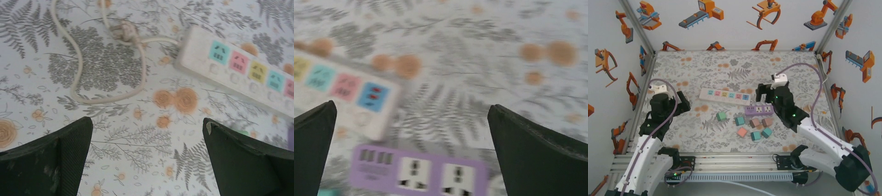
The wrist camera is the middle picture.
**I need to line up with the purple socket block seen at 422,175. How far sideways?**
That's 1.1 cm to the right.

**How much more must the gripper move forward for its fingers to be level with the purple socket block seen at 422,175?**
1.5 cm along the approach axis.

